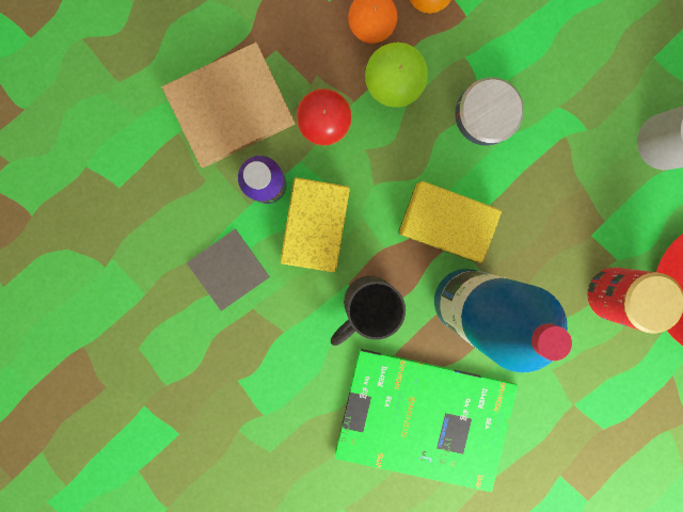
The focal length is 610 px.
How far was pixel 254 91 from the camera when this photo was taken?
789 millimetres

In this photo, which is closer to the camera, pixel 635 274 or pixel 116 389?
pixel 635 274

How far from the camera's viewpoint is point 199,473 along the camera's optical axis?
0.831 metres

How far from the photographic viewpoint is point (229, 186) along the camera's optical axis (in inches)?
32.08

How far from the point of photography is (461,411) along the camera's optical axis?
82.8cm

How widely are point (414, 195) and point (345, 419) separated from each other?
314 mm

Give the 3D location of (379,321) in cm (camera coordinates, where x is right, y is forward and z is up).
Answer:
(5.1, 82.8, -8.9)

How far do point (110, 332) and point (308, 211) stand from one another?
0.313 metres

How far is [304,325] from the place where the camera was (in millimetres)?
828

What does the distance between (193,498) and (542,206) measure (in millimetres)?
622

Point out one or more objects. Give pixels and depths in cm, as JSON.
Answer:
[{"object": "tile", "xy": [227, 270], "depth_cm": 81.7}, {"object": "mug", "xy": [370, 310], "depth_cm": 82.7}, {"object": "can", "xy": [636, 299], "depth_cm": 73.3}, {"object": "book", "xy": [425, 420], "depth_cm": 82.7}]

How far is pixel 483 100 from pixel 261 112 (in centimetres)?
28.8

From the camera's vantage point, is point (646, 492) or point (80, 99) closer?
point (80, 99)

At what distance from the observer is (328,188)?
2.582ft

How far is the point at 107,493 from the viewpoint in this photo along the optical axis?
2.712 feet

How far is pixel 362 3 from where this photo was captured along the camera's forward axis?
2.488 feet

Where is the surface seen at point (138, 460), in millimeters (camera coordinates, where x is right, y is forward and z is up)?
(-276, 826, -277)
